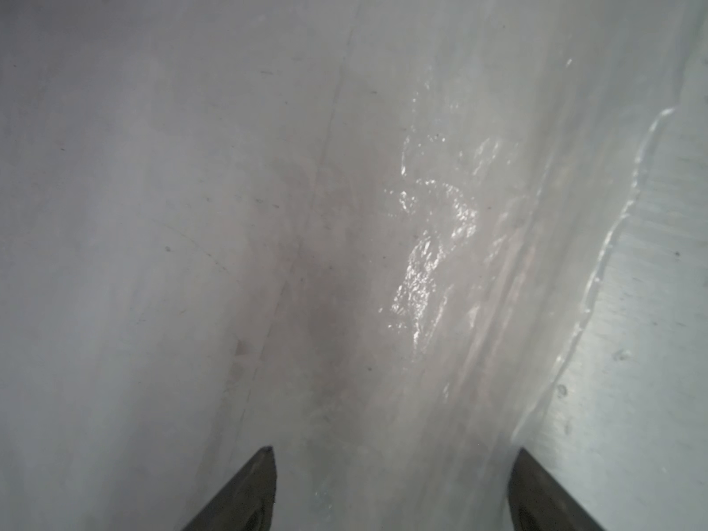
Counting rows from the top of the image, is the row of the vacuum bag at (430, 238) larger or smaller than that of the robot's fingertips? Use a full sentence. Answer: The row number is smaller for the vacuum bag at (430, 238).
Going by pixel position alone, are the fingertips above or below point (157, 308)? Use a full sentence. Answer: In the image, the fingertips are below point (157, 308).
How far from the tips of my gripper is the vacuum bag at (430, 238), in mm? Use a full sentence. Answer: The straight-line distance between the gripper tips and the vacuum bag at (430, 238) is 68 millimeters.
